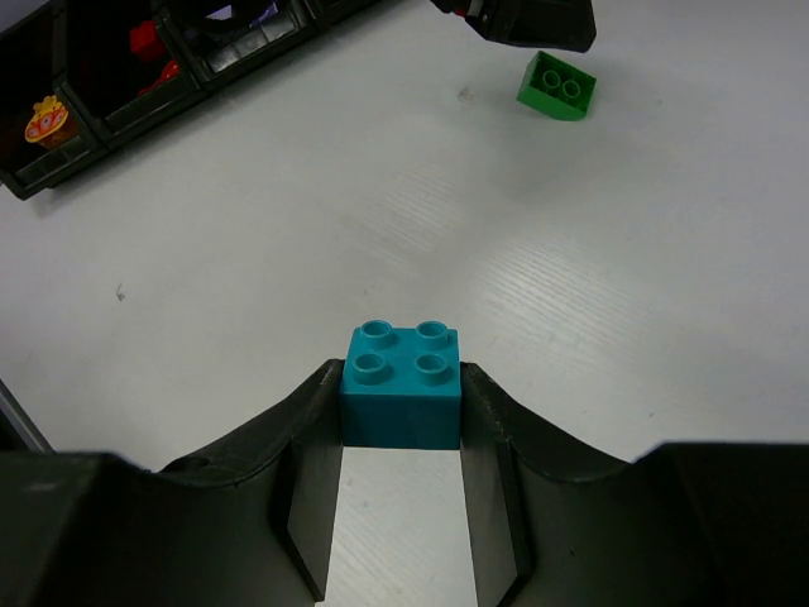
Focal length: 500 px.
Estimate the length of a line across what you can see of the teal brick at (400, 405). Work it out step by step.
Actual size ≈ 3.5 cm
Edges: (400, 328), (400, 448)
Apparent size = 448 − 328 = 120 px
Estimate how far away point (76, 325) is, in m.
0.469
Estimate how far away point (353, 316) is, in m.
0.368
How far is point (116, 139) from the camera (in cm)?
48.9
